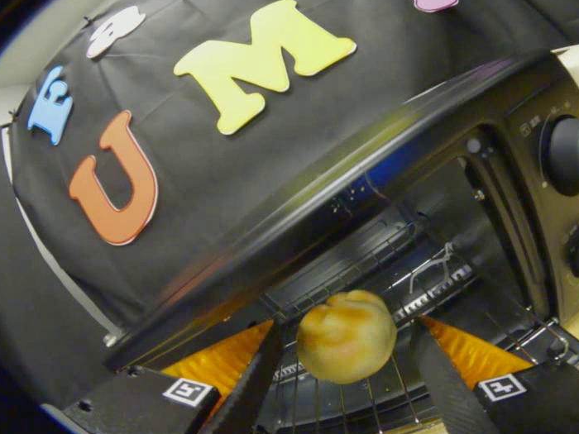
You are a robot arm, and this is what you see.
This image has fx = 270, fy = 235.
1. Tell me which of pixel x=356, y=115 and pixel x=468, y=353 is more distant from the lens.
pixel x=356, y=115
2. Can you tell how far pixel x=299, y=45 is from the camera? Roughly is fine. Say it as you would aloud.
fifteen inches
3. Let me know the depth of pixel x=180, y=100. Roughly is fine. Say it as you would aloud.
seventeen inches
